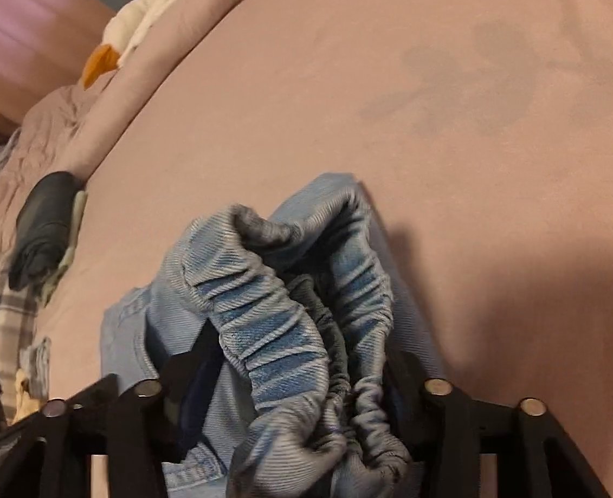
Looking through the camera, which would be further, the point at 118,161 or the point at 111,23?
the point at 111,23

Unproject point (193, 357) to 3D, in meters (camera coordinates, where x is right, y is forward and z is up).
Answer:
(-0.032, 0.088, -0.031)

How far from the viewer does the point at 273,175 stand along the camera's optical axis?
0.209 m

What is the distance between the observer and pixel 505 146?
121 millimetres

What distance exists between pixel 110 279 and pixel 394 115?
1.102 ft

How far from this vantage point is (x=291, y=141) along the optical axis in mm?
211

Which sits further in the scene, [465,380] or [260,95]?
[260,95]

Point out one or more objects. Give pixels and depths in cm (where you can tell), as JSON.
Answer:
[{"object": "folded dark garment", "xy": [44, 235], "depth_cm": 47.4}, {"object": "gathered elastic waistband", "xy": [299, 300]}]

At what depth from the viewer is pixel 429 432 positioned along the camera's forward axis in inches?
2.67

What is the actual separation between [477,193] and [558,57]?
0.091 m

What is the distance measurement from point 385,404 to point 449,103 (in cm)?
13.9

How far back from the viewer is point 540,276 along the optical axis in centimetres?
9.9

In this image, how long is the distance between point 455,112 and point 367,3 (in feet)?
0.514

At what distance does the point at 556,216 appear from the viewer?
0.329 feet

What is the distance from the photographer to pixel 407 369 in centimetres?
8.9

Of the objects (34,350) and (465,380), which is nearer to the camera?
(465,380)

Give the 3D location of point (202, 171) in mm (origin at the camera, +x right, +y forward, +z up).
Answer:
(-90, 273, 66)

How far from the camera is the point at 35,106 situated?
979 millimetres
